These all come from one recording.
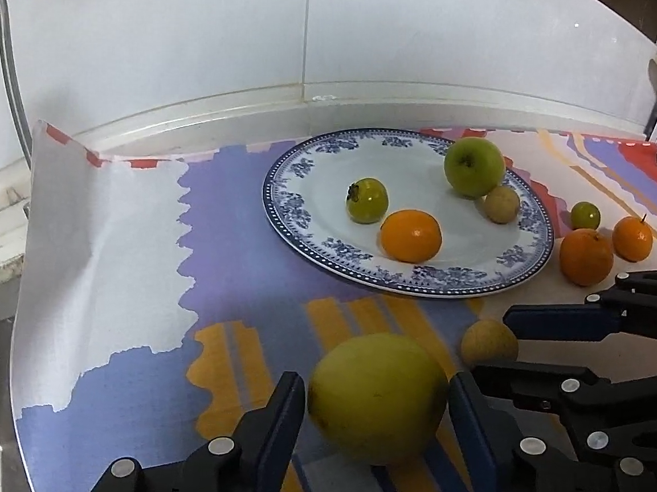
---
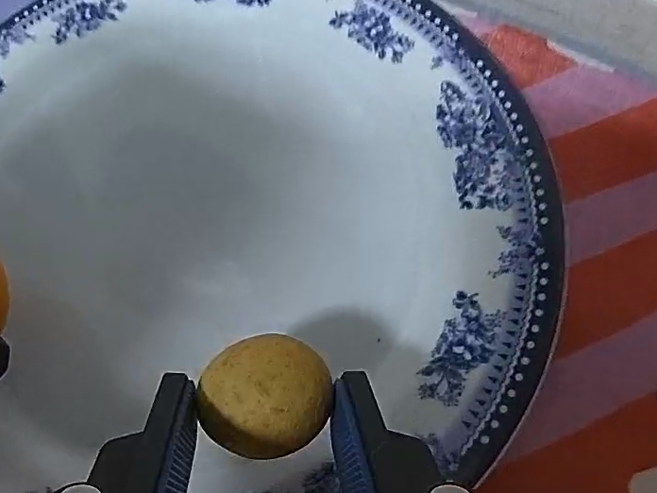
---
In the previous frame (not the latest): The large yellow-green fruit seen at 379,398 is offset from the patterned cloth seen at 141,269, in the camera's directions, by 0.15m right, 0.05m down and 0.08m back.
